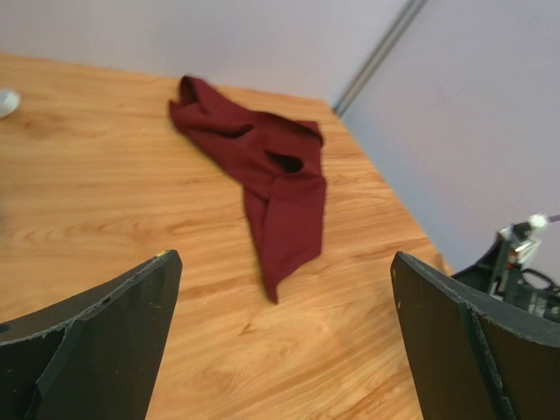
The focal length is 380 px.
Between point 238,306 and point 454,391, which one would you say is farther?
point 238,306

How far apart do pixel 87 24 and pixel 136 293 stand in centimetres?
62.7

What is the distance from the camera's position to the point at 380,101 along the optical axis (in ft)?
3.044

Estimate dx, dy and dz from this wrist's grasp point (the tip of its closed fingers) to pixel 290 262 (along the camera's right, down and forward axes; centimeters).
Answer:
(1.4, 5.7, 41.2)

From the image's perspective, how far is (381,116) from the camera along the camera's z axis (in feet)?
3.053

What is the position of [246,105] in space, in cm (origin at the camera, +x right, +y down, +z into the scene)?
(-6.9, -21.8, 79.2)

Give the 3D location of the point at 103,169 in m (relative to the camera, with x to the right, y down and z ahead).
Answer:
(-0.236, -0.054, 0.511)

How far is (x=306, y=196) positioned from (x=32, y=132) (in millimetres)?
414

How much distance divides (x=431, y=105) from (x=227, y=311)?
2.135ft

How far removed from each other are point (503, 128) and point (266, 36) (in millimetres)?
499

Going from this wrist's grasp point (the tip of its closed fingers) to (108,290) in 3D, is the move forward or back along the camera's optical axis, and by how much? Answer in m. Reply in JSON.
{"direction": "back", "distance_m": 0.049}

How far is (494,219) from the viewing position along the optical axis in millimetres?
748

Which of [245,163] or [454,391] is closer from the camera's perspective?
[454,391]

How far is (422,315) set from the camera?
0.378ft

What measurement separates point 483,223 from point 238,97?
22.47 inches

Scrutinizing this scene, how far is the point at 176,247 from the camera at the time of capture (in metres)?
0.487

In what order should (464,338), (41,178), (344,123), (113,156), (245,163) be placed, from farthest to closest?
1. (344,123)
2. (245,163)
3. (113,156)
4. (41,178)
5. (464,338)

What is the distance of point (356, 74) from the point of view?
0.963 metres

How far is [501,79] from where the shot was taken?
0.720m

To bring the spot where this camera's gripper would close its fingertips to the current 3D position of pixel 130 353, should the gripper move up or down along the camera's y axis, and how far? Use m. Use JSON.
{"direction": "down", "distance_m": 0.018}

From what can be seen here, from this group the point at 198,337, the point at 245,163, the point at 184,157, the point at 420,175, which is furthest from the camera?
the point at 420,175

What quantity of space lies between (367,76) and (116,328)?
37.96 inches

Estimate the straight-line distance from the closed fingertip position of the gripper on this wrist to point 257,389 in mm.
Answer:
321

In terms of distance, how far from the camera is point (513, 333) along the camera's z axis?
0.073m

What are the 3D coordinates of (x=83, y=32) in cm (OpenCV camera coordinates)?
(-30.6, -27.6, 59.2)

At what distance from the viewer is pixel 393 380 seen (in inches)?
20.19

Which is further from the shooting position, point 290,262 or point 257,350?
point 290,262
